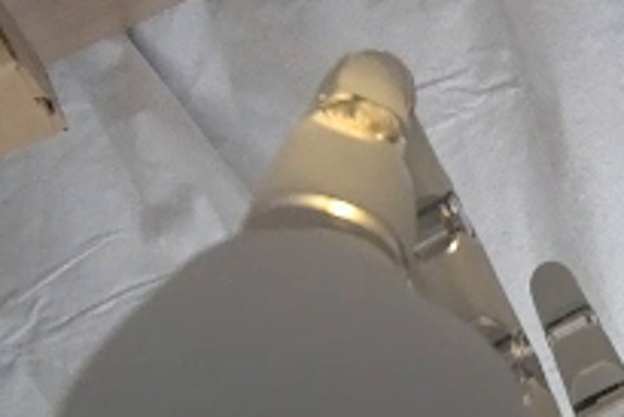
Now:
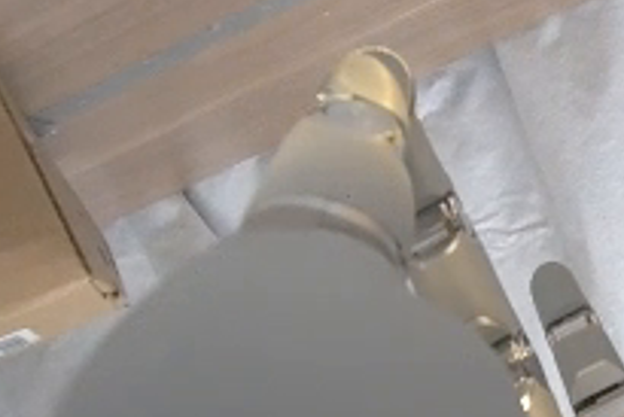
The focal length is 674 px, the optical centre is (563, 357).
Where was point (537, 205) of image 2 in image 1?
[508, 63]
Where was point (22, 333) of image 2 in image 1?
out of view
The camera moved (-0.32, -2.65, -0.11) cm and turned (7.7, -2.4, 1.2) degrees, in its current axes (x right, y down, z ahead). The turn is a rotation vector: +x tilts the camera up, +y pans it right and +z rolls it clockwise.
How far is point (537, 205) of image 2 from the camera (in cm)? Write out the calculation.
In image 1: (508, 63)
Lens distortion: small, but non-square pixels can throw off triangulation
Depth by eye ≈ 58.9 cm
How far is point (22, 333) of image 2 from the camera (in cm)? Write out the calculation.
In image 1: out of view, so can't triangulate
Depth by eye ≈ 25.3 cm
